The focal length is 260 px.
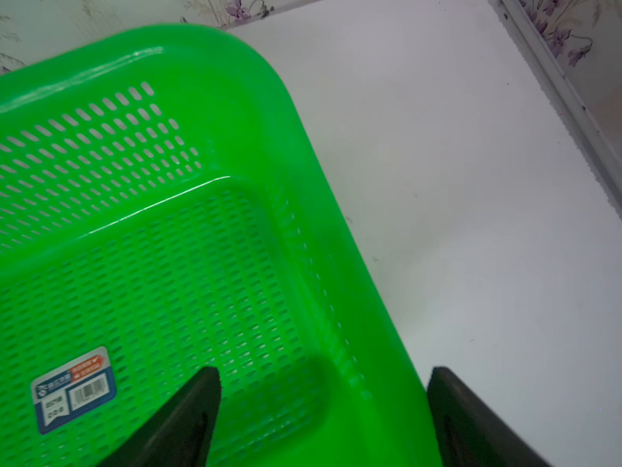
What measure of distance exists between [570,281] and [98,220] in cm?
35.5

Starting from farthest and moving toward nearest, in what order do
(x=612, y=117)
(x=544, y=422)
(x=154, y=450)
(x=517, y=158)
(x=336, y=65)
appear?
(x=612, y=117) > (x=336, y=65) > (x=517, y=158) > (x=544, y=422) > (x=154, y=450)

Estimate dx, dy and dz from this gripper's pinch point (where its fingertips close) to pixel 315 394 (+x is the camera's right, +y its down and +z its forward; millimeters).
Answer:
(0, 48, 76)

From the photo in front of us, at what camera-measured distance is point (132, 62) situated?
0.129 metres

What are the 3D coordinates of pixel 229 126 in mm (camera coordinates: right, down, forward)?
(-50, -62, 163)

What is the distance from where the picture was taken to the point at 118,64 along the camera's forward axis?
128mm

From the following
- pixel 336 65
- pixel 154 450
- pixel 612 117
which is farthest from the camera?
pixel 612 117

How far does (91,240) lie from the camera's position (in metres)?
0.204

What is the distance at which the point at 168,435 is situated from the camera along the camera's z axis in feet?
0.229

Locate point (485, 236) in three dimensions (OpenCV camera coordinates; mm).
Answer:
(135, 2, 199)

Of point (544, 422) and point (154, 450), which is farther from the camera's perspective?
point (544, 422)

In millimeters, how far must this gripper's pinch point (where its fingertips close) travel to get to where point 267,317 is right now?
96

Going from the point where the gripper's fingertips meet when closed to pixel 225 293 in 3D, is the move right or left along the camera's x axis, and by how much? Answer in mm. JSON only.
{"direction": "left", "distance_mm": 65}

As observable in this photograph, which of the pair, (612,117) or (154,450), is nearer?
(154,450)

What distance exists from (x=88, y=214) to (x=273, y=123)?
164 millimetres

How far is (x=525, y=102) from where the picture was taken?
0.222 m

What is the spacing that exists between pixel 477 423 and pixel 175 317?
0.612ft

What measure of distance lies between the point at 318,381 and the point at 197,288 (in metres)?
0.104

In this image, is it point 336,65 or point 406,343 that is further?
point 336,65

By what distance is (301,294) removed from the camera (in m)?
0.186

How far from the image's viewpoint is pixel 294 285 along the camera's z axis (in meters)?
0.188

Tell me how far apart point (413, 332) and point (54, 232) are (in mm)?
268

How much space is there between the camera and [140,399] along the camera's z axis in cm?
17.9

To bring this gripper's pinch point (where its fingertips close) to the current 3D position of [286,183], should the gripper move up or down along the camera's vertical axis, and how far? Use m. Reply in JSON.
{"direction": "up", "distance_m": 0.070}

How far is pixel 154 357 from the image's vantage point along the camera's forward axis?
0.604 ft

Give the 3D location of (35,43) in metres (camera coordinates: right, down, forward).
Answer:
(-0.257, -0.166, 0.250)

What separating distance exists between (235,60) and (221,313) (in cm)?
14.7
